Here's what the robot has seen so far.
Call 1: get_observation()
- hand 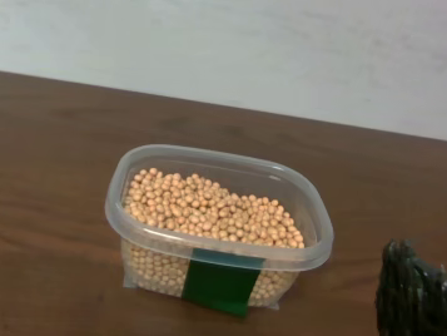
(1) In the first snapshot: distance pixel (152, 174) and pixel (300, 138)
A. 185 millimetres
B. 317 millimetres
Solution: B.
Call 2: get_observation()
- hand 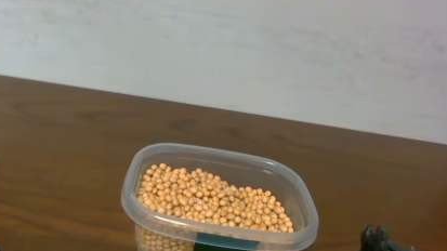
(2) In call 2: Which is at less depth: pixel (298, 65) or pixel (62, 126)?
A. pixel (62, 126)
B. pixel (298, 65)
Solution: A.
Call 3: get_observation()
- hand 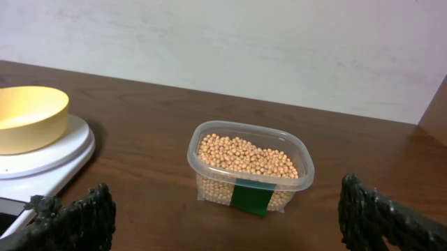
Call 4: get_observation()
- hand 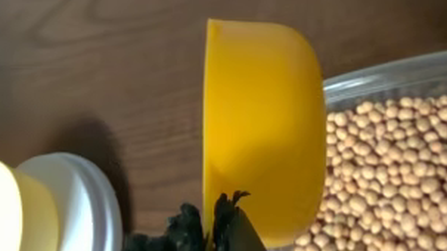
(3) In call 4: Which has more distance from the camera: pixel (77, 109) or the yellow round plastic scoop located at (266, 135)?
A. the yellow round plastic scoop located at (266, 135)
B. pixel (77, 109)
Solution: B.
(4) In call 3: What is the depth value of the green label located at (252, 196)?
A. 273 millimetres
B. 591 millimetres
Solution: A.
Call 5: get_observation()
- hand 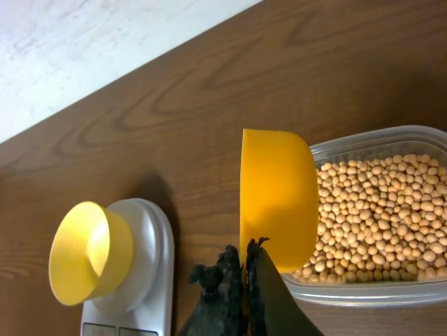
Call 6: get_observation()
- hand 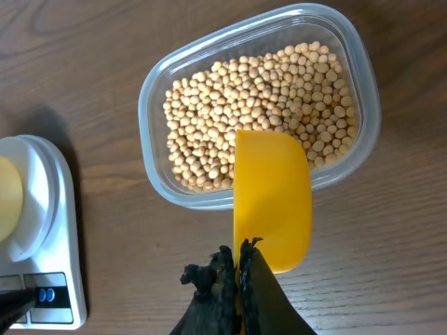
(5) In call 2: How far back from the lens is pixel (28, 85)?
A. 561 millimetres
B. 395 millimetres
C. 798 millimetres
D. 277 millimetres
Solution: A.
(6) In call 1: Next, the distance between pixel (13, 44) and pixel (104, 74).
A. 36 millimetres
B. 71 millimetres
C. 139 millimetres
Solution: C.
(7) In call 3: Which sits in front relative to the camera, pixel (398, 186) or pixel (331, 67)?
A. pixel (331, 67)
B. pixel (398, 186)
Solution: B.
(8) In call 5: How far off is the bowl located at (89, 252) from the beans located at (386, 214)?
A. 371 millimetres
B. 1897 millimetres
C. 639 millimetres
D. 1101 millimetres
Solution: A.
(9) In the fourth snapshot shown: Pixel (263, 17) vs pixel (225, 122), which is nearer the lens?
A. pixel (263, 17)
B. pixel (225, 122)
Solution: B.
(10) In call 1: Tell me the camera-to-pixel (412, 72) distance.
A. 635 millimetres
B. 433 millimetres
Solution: A.
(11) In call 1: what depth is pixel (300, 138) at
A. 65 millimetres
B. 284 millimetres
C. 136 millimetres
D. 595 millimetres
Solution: D.
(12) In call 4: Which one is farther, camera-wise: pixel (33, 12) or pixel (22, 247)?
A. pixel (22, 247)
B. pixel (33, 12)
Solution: B.
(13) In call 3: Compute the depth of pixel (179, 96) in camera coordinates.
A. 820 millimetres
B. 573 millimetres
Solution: B.
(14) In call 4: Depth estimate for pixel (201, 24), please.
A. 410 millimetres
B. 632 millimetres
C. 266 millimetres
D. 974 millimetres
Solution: A.
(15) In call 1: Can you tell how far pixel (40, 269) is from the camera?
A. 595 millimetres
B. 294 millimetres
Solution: B.
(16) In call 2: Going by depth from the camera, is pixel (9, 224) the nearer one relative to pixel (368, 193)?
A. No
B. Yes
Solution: B.
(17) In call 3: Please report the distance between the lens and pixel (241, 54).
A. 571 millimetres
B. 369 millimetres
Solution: A.
